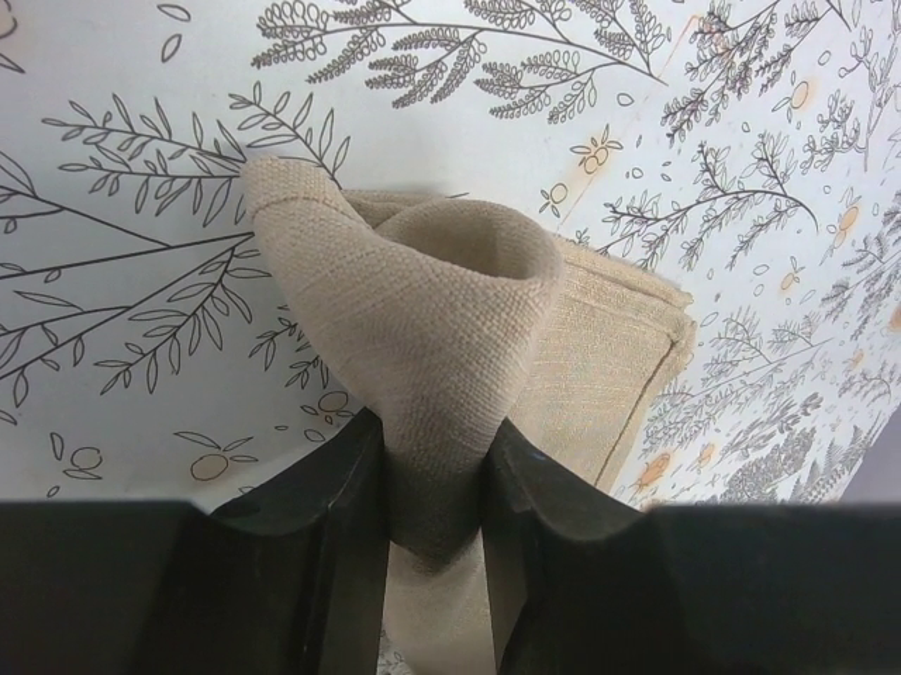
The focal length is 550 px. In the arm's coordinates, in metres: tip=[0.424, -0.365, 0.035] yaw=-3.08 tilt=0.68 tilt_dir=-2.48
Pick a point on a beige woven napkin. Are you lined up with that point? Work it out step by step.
Beige woven napkin: pixel (439, 308)
Spot straight below the gripper: (412, 389)
Offset right in the image ≈ -0.016 m (as if seen from straight overhead; perspective puts the point's pixel right of the landing spot)
Offset up in the image ≈ 0.046 m
Image right, in the arm's axes = (cos(yaw), sin(yaw)) = (cos(-3.08), sin(-3.08)) = (-0.998, -0.062)
Image up, in the arm's axes = (-sin(yaw), cos(yaw)) = (0.062, -0.998)
Move = offset right * image right + offset up * image up = -0.016 * (-0.998, -0.062) + 0.046 * (0.062, -0.998) = (0.019, -0.045) m
Goal = tip + move = (0.424, -0.365) + (0.019, -0.045) = (0.443, -0.410) m
Length of the move = sqrt(0.019^2 + (-0.045)^2) = 0.049 m
Lined up (within 0.02 m)? 0.049 >= 0.02, so no
